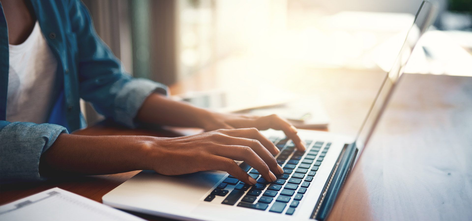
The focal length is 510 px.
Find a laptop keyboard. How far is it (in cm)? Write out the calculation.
Position in the image: (279, 187)
Endpoints: (206, 200), (330, 145)
Size in pixels = √((330 − 206)² + (200 − 145)²) = 136 px
True size ≈ 20.1 cm
Depth = focal length × true size / size in pixels = 510 × 20.1 / 136 = 75.4 cm
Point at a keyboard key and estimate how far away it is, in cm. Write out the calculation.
Position in the image: (254, 206)
Endpoints: (237, 204), (267, 207)
Size in pixels = √((267 − 237)² + (207 − 204)²) = 30 px
True size ≈ 4.1 cm
Depth = focal length × true size / size in pixels = 510 × 4.1 / 30 = 69.7 cm
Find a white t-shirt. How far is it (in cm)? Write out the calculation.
Position in the image: (31, 79)
Endpoints: (26, 121), (36, 21)
Size in pixels = √((36 − 26)² + (121 − 21)²) = 100 px
True size ≈ 21.1 cm
Depth = focal length × true size / size in pixels = 510 × 21.1 / 100 = 107.6 cm
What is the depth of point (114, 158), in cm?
78.2
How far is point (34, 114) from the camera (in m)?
1.10
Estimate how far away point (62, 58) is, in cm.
109.7
